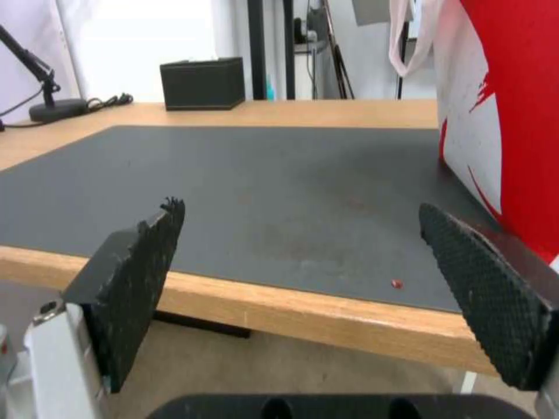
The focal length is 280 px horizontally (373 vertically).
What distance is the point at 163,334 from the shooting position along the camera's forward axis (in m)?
1.342

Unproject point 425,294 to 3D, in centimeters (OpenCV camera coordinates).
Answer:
(11.5, 5.1, 22.7)

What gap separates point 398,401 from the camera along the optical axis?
52mm

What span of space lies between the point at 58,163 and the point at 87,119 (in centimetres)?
34.5

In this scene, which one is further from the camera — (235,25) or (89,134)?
(235,25)

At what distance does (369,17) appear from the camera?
5.992 ft

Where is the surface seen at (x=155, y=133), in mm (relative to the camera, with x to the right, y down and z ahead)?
(-283, -128, 634)

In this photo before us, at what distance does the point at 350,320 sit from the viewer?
0.712 ft

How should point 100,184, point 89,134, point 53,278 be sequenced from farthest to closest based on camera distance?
point 89,134 → point 100,184 → point 53,278

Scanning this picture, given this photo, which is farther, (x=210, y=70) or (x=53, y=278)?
(x=210, y=70)

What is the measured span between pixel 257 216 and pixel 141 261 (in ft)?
0.795

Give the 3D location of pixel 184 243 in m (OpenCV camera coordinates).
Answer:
(-0.103, 0.027, 0.303)

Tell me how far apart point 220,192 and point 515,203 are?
0.324 m

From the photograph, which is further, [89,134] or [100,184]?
[89,134]

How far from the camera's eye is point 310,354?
3.904ft

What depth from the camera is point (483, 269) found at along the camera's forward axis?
0.091 metres

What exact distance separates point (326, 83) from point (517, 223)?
2779 mm

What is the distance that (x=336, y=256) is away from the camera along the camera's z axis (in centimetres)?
27.3

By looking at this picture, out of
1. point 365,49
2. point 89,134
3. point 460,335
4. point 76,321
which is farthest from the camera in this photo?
point 365,49

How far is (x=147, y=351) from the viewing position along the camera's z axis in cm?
127.5

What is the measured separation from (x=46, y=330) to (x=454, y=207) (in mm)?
361

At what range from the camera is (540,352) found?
0.236 feet

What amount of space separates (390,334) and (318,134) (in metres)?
0.395
